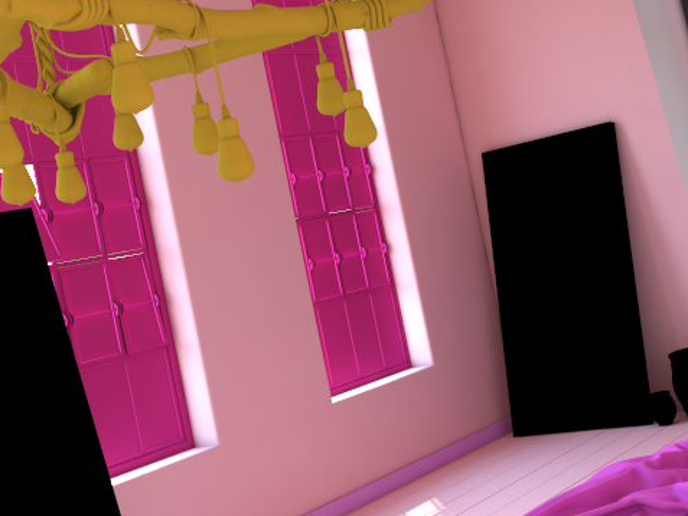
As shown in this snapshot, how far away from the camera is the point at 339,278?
9.03 metres

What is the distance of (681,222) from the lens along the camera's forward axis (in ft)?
30.2

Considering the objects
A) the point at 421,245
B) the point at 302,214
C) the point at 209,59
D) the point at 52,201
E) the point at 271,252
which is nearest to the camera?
the point at 209,59

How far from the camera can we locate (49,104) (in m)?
4.30

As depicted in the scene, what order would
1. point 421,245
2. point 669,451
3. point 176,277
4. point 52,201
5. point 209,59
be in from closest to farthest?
point 209,59
point 669,451
point 52,201
point 176,277
point 421,245

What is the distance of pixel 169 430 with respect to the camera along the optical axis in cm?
758

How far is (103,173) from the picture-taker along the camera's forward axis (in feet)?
24.5

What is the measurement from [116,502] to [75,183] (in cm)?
242

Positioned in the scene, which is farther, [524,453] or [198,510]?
[524,453]

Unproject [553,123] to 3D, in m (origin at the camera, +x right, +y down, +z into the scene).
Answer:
(1.61, -1.04, 9.72)

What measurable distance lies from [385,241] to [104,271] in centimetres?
273

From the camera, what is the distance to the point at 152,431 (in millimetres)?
7476

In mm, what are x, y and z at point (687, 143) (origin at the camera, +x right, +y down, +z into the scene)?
(813, -271, 2983)

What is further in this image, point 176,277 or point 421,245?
point 421,245

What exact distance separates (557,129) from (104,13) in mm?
6984

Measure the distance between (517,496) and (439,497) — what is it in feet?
2.03

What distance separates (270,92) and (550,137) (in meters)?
2.28

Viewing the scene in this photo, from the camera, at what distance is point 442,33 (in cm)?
1020

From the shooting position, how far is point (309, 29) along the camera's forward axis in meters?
3.81

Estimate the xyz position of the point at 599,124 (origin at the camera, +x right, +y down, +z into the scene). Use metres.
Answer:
(1.91, -0.99, 9.42)

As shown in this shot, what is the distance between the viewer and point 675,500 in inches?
211

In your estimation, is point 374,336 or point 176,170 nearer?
point 176,170

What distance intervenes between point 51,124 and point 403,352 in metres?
5.42
